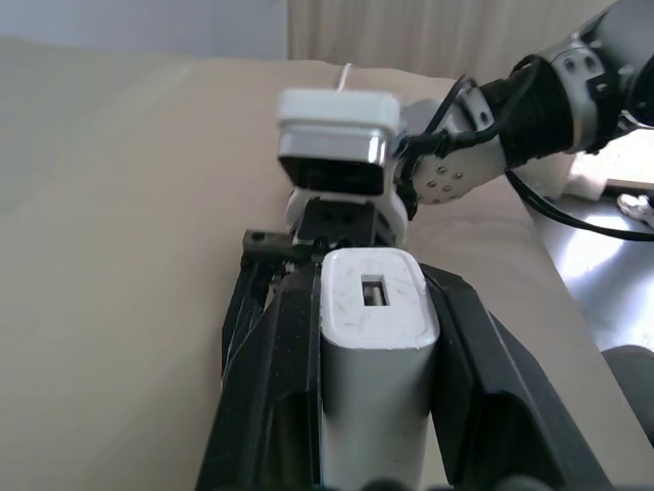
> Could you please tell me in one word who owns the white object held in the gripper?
Unknown
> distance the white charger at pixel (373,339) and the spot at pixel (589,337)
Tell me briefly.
Just about 21.4 centimeters.
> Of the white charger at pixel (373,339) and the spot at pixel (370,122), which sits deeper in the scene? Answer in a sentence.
The spot at pixel (370,122) is further away.
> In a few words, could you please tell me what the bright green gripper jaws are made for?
The jaws are black; they're for gripping.
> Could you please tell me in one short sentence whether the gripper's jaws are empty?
No, they are holding a white object.
